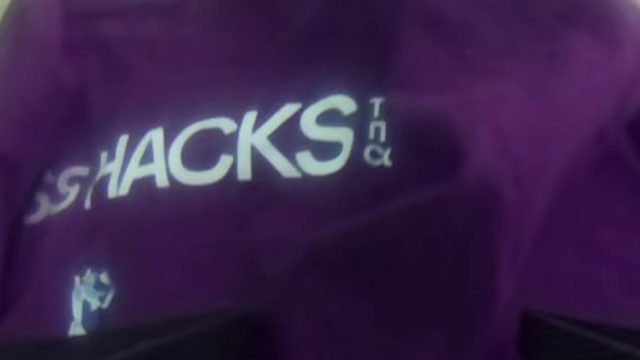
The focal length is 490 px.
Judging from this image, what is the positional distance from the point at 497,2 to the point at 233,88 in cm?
10.5

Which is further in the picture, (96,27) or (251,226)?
(96,27)

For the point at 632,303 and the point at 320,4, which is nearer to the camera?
the point at 632,303

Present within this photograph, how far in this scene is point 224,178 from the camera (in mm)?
161

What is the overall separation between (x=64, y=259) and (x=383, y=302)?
0.444ft

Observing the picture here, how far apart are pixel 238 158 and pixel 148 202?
0.122 ft

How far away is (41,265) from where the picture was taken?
6.76 inches

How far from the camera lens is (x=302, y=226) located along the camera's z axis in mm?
144

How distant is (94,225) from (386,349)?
0.128 meters

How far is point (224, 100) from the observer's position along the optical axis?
17.8cm

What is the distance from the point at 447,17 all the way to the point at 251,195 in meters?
0.082

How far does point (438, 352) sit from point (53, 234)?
15.8cm

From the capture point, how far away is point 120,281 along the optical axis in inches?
6.24

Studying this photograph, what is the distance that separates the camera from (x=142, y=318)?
0.149m

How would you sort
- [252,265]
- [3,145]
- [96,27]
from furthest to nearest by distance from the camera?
[96,27] > [3,145] > [252,265]

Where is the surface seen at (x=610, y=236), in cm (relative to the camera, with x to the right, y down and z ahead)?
(8.0, 1.6, 11.7)

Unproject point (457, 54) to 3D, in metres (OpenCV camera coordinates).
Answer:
(0.030, -0.028, 0.102)

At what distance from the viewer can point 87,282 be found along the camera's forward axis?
16.4 centimetres

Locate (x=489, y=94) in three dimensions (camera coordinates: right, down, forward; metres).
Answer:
(0.034, -0.018, 0.094)

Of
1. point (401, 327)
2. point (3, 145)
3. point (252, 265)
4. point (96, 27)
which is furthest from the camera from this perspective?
point (96, 27)

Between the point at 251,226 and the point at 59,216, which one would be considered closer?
the point at 251,226

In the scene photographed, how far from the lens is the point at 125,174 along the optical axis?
0.175m

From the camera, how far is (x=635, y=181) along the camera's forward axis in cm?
12.1
